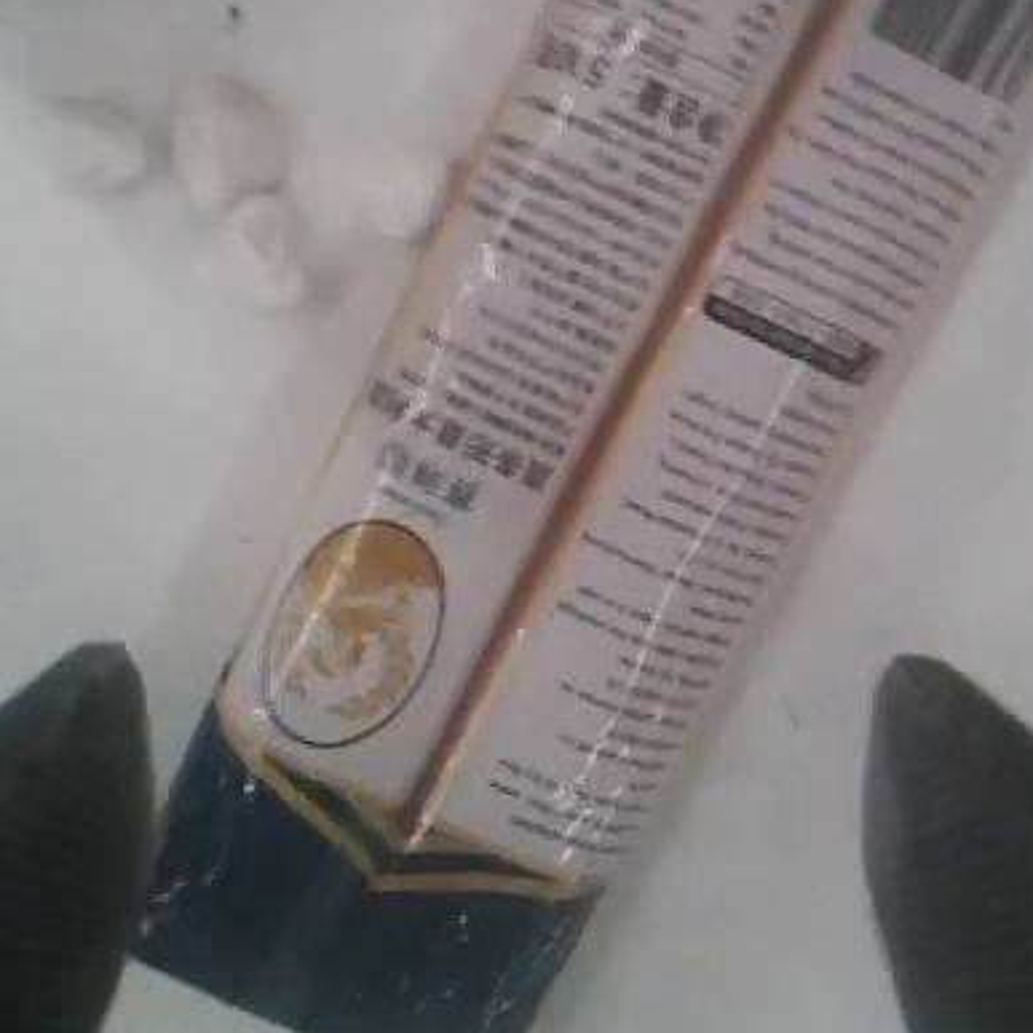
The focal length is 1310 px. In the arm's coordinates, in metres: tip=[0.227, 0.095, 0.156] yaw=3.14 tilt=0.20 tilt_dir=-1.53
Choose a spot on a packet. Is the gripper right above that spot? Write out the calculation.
Packet: pixel (643, 349)
Spot straight below the gripper: (500, 472)
Gap right in the image ≈ 0.025 m
Gap up in the image ≈ 0.023 m
Image right, in the arm's axes = (cos(yaw), sin(yaw)) = (cos(3.14), sin(3.14)) = (-1.000, 0.002)
Image up, in the arm's axes = (-sin(yaw), cos(yaw)) = (-0.002, -1.000)
Move = gap right * image right + gap up * image up = 0.025 * (-1.000, 0.002) + 0.023 * (-0.002, -1.000) = (-0.025, -0.023) m
Target = tip + move = (0.227, 0.095) + (-0.025, -0.023) = (0.202, 0.072) m
Distance to move = sqrt((-0.025)^2 + (-0.023)^2) = 0.034 m
Lined up (within 0.02 m)? 0.034 >= 0.02, so no
